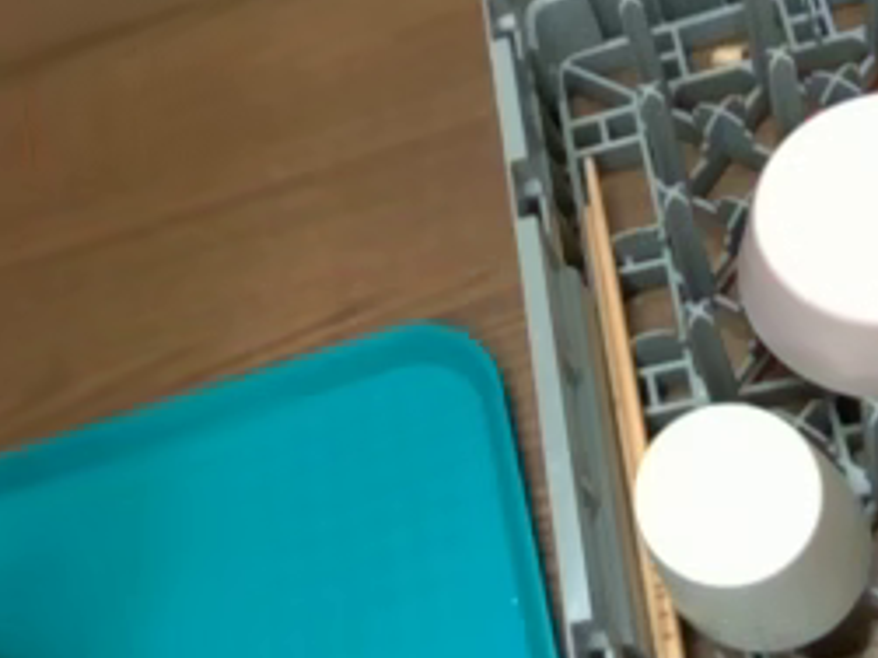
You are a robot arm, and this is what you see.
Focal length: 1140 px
For my lab report, what is the width of the white cup near 743,505, in centimetres? Digits only.

6.2

what depth is the white cup near 743,505 at
Use centimetres. Digits only.

33.8

